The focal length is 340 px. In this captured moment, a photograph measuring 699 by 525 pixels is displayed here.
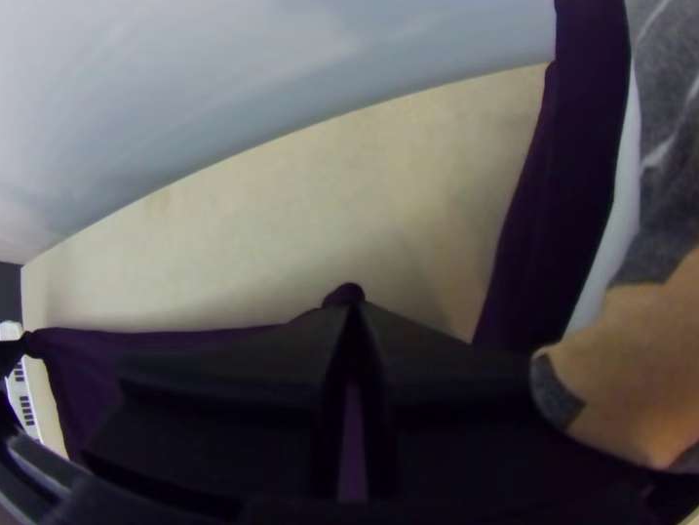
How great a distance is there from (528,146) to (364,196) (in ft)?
0.36

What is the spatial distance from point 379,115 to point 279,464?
21.7 centimetres

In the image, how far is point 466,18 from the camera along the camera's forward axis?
24.4 cm

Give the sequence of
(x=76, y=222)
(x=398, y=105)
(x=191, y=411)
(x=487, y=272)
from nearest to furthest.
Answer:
(x=191, y=411)
(x=487, y=272)
(x=398, y=105)
(x=76, y=222)

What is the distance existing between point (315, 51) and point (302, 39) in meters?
0.02

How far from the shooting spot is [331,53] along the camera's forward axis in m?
0.29

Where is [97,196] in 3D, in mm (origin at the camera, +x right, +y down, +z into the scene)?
(-477, -107, 491)

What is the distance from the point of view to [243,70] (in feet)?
0.96

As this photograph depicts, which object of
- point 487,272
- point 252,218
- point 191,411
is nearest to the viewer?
point 191,411

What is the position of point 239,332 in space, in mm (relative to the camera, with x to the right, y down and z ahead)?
(-81, 53, 236)

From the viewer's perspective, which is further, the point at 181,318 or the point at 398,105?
the point at 181,318

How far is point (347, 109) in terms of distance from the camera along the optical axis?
359mm

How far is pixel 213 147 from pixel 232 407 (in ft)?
1.48

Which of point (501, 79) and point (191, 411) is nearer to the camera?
point (191, 411)

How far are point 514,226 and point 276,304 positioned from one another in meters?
0.16

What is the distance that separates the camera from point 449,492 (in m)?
0.03

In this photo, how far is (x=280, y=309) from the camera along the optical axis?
0.23 meters

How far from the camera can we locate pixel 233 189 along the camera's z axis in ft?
0.81

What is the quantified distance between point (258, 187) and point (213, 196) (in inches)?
1.79

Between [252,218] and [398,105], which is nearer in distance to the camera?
[398,105]

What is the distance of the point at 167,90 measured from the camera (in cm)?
29.7

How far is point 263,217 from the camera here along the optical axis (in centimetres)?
23.5

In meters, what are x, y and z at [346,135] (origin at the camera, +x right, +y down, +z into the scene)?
(-0.002, -0.087, 0.218)
